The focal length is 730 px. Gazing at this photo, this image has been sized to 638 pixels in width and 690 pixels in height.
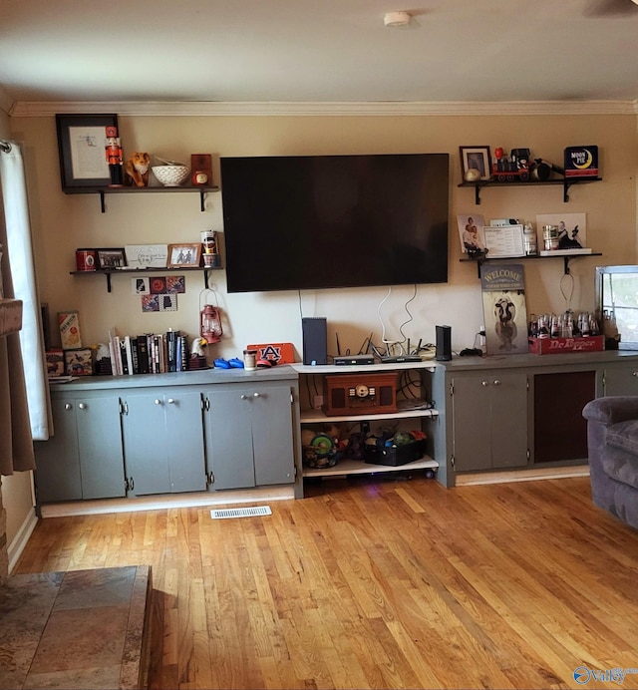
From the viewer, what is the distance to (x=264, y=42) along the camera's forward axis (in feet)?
10.9

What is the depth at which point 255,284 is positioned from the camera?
452 centimetres

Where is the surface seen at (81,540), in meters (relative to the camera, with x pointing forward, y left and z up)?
(3.79, 1.24, -1.02)

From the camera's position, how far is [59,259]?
4441 mm

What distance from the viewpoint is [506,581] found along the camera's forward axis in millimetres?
3146

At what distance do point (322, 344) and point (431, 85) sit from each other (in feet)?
5.48

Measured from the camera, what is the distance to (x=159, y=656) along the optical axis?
104 inches

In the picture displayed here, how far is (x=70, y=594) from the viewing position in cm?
288

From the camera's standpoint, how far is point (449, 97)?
458 cm

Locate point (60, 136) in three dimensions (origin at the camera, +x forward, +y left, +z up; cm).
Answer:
(431, 154, 124)

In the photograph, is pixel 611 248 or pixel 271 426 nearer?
pixel 271 426

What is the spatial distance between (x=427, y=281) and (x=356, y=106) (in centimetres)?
121

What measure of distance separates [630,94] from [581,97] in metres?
0.31

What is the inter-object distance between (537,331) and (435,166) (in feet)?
4.23

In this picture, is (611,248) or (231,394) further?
(611,248)

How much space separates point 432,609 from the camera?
2914 mm

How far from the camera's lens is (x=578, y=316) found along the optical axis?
4977 mm

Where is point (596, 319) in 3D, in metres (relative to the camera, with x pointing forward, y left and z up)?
(4.88, -1.87, 0.17)

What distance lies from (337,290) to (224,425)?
1180 millimetres

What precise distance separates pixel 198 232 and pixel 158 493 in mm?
1616
